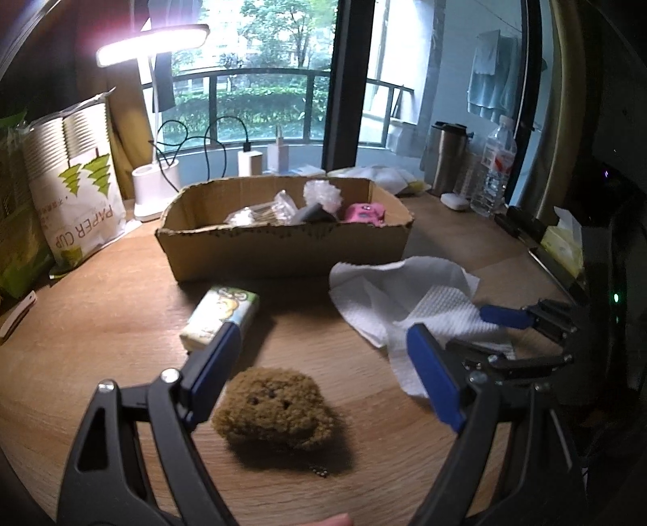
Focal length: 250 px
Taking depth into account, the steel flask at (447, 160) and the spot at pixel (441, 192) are 7.5 cm apart.
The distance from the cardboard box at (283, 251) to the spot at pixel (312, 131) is 193.8 cm.
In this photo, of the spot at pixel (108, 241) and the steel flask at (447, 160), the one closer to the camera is the spot at pixel (108, 241).
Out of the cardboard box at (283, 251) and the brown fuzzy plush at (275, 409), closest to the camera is the brown fuzzy plush.
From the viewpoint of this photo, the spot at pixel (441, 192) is 49.3 cm away.
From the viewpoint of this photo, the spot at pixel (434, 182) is 49.3 cm away.
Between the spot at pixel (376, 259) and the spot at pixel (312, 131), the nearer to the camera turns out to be the spot at pixel (376, 259).
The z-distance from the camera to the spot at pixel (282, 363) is 18.3 cm.
